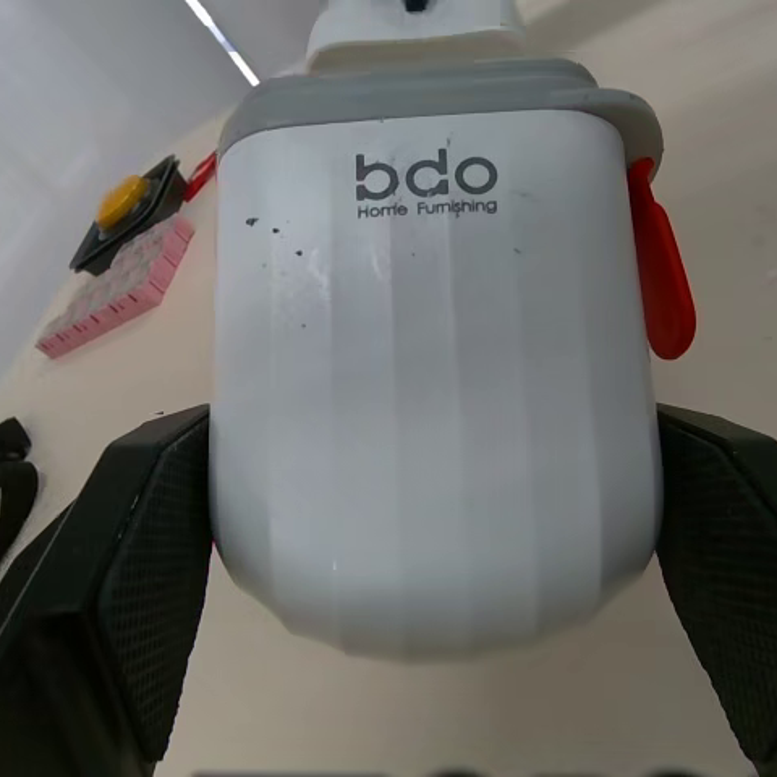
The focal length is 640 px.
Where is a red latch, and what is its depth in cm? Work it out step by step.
Location: (670, 316)
Opposite edges: (648, 159), (676, 357)
Size in pixels = √((676 − 648)² + (357 − 159)²) = 200 px
Real size ≈ 3.2 cm
Depth = focal length × real size / size in pixels = 640 × 3.2 / 200 = 10.2 cm
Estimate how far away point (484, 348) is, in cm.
7.8
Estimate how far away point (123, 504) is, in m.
0.068
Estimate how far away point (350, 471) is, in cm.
7.6
